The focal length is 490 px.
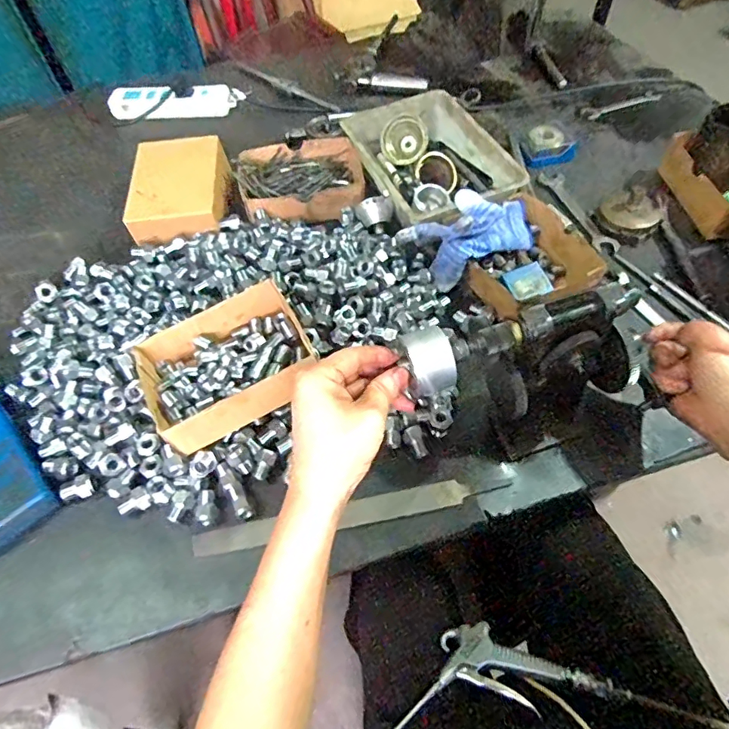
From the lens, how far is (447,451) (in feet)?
1.612

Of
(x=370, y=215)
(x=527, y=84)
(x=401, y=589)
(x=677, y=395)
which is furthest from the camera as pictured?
(x=527, y=84)

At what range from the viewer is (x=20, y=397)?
0.533m

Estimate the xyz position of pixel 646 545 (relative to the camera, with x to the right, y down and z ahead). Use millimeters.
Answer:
(589, 378, 1026)

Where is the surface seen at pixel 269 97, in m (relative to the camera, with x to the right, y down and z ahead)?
(-0.171, -0.481, 0.884)

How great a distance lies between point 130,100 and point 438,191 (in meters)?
0.599

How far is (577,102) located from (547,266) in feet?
1.412

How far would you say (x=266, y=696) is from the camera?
0.859ft

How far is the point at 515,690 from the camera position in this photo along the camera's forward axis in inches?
19.14

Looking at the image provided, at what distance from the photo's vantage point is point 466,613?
548 millimetres

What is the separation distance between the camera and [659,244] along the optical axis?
64.0cm

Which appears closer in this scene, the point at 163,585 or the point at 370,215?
the point at 163,585

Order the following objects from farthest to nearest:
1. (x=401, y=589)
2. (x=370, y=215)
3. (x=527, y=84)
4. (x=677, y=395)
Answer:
(x=527, y=84), (x=370, y=215), (x=401, y=589), (x=677, y=395)

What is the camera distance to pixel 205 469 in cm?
46.4

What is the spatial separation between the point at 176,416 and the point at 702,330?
1.565 feet

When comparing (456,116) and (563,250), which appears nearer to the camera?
(563,250)

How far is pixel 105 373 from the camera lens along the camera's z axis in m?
0.527

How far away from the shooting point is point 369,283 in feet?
1.922

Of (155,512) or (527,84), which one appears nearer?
(155,512)

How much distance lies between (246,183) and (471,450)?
0.479 meters

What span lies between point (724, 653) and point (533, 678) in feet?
2.211

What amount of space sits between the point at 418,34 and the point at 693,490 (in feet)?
3.600

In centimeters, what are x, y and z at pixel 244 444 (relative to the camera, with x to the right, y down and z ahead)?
(-11.8, 7.9, 48.2)
